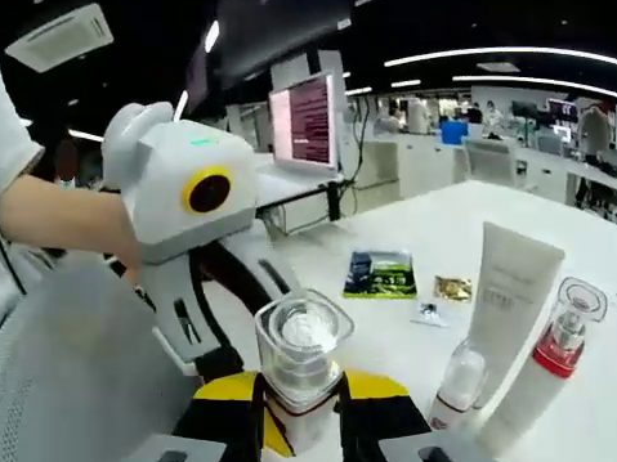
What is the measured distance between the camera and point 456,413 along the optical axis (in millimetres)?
135

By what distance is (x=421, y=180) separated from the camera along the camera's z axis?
271.6 centimetres

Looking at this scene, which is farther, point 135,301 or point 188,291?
point 135,301

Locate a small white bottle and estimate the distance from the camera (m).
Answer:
(457, 388), 0.134 m

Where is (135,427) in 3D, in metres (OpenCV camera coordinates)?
(-0.157, 0.175, 0.161)

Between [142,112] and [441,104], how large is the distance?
19.363ft

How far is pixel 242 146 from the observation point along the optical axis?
0.131m

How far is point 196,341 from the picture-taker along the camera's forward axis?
0.123m

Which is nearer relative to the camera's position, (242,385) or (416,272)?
(242,385)

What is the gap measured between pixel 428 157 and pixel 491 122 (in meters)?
3.124

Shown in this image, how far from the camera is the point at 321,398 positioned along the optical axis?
89 millimetres

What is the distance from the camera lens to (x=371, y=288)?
16.51 inches

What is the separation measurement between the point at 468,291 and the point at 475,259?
120mm

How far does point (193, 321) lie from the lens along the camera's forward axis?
0.424 feet

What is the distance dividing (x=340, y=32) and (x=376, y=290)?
44.4cm

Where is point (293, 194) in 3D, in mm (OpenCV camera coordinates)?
(-32, -74, 558)

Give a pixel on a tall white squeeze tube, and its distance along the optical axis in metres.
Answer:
(510, 291), 0.138 metres

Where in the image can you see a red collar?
(549, 357)

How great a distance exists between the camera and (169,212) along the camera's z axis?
0.119 meters

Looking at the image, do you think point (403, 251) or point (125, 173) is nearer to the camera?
point (125, 173)
